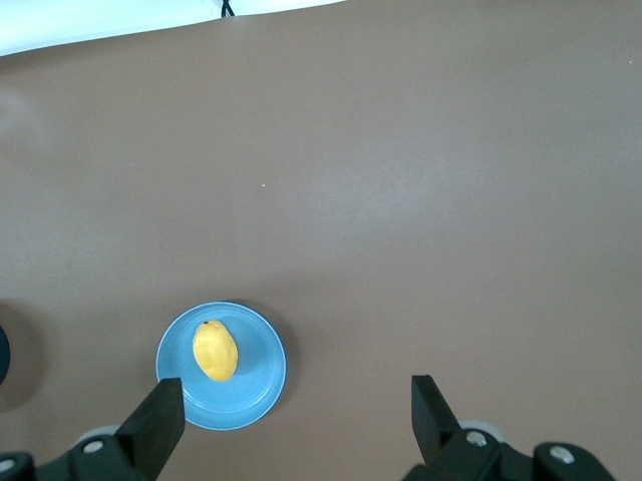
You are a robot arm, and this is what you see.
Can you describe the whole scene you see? A yellow, lemon- or mango-like fruit sits on a round blue plate on a plain brownish-grey surface. Two black gripper fingers reach in from the bottom edge, and part of a dark rounded object shows at the left edge. A bright, pale area with a thin dark item is visible at the top left.
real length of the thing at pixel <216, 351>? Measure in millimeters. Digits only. 90
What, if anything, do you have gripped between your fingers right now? Nothing, the gripper is open
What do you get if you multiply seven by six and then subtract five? Thirty-seven
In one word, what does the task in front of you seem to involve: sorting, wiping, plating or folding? Plating
